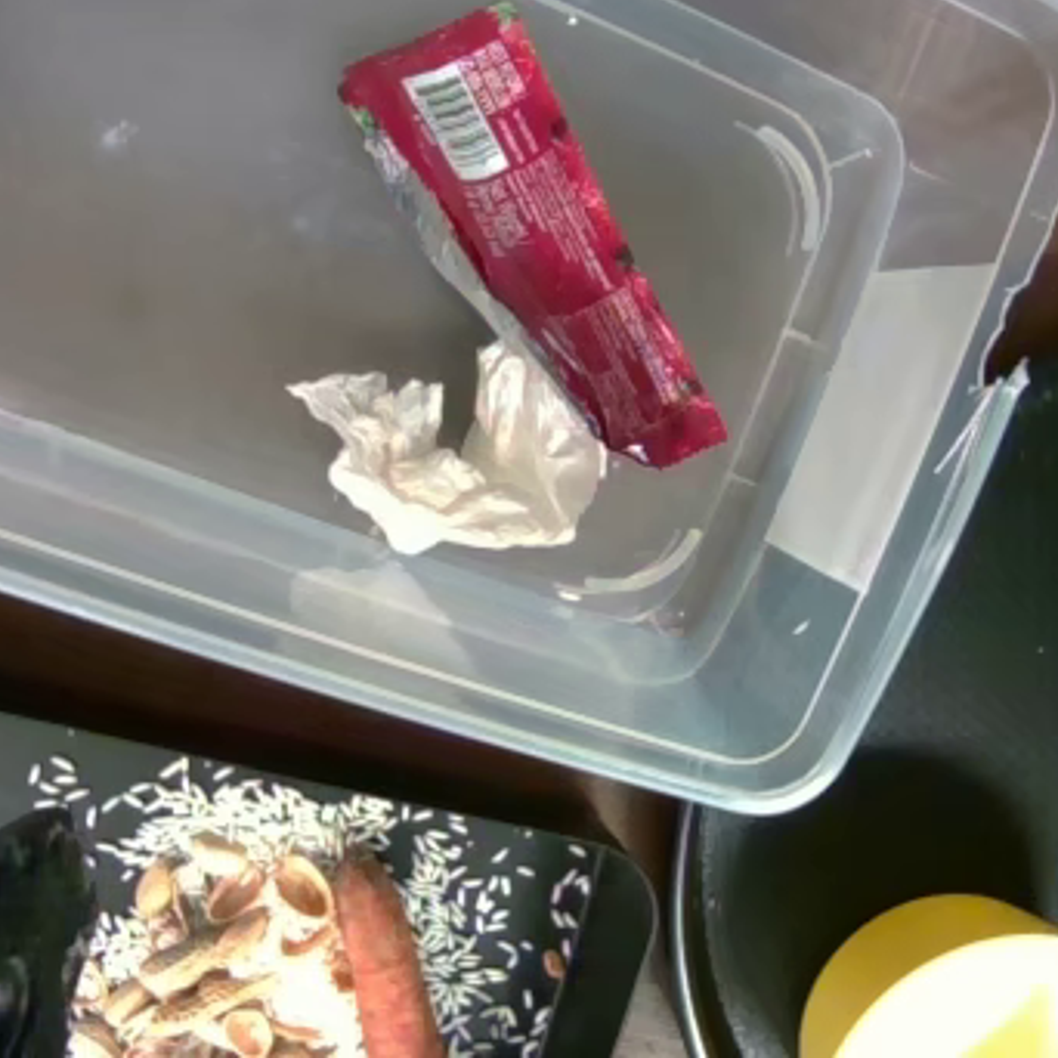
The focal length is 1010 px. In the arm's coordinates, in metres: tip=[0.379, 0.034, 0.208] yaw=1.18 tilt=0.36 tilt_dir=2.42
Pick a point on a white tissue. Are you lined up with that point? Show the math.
White tissue: pixel (499, 496)
Spot straight below the gripper: (502, 549)
Offset right in the image ≈ 0.000 m
Offset up in the image ≈ 0.014 m
Image right, in the arm's axes = (cos(yaw), sin(yaw)) = (cos(1.18), sin(1.18)) = (0.381, 0.925)
Image up, in the arm's axes = (-sin(yaw), cos(yaw)) = (-0.925, 0.381)
Move = offset right · image right + offset up · image up = 0.000 · (0.381, 0.925) + 0.014 · (-0.925, 0.381) = (-0.013, 0.005) m
Goal = tip + move = (0.379, 0.034) + (-0.013, 0.005) = (0.366, 0.039) m
Distance to move = √((-0.013)² + 0.005²) = 0.014 m
Lined up (within 0.02 m)? 0.014 < 0.02, so yes
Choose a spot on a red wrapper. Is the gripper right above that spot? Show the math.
Red wrapper: pixel (450, 100)
Spot straight below the gripper: (502, 549)
Offset right in the image ≈ -0.013 m
Offset up in the image ≈ 0.120 m
Image right, in the arm's axes = (cos(yaw), sin(yaw)) = (cos(1.18), sin(1.18)) = (0.381, 0.925)
Image up, in the arm's axes = (-sin(yaw), cos(yaw)) = (-0.925, 0.381)
Move = offset right · image right + offset up · image up = -0.013 · (0.381, 0.925) + 0.120 · (-0.925, 0.381) = (-0.116, 0.034) m
Goal = tip + move = (0.379, 0.034) + (-0.116, 0.034) = (0.263, 0.068) m
Distance to move = √((-0.116)² + 0.034²) = 0.121 m
Lined up (within 0.02 m)? 0.121 ≥ 0.02, so no
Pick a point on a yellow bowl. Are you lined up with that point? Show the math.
Yellow bowl: pixel (951, 982)
Spot straight below the gripper: (502, 549)
Offset right in the image ≈ 0.135 m
Offset up in the image ≈ -0.135 m
Image right, in the arm's axes = (cos(yaw), sin(yaw)) = (cos(1.18), sin(1.18)) = (0.381, 0.925)
Image up, in the arm's axes = (-sin(yaw), cos(yaw)) = (-0.925, 0.381)
Move = offset right · image right + offset up · image up = 0.135 · (0.381, 0.925) + (-0.135) · (-0.925, 0.381) = (0.176, 0.073) m
Goal = tip + move = (0.379, 0.034) + (0.176, 0.073) = (0.555, 0.107) m
Distance to move = √(0.176² + 0.073²) = 0.191 m
Lined up (within 0.02 m)? 0.191 ≥ 0.02, so no
